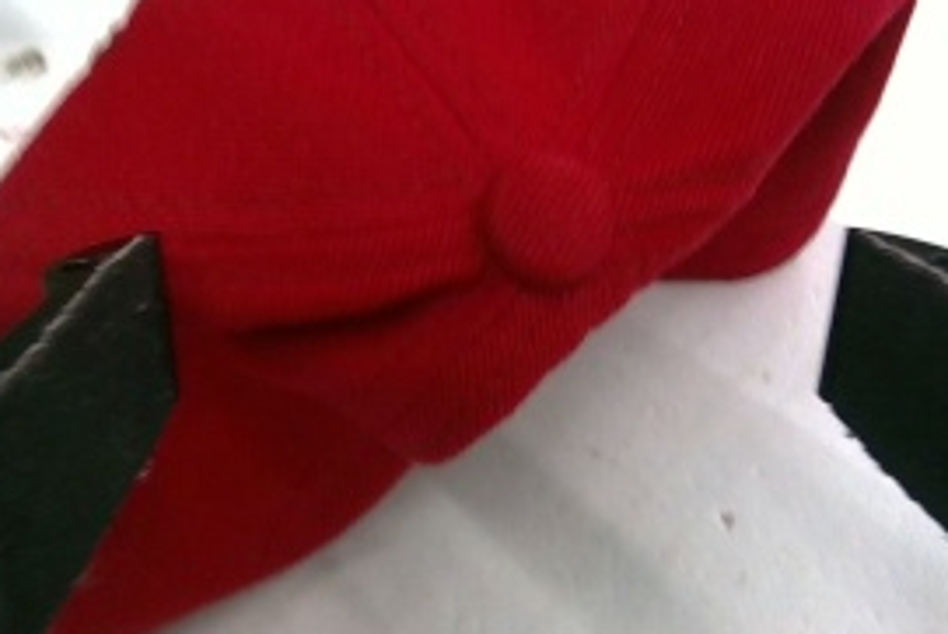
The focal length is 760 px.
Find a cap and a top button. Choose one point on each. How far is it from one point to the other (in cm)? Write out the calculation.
Cap: pixel (480, 96), depth ≈ 10.6 cm
Top button: pixel (547, 218), depth ≈ 9.6 cm
Offset across the image ≈ 1.9 cm
Depth offset = 10.6 - 9.6 = 1.0 cm
Total distance = √(offset across the image² + depth offset²) = √(1.9² + 1.0²) = 2.1 cm
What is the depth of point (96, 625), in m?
0.131
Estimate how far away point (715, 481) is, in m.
0.151
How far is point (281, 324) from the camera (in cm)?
10.2
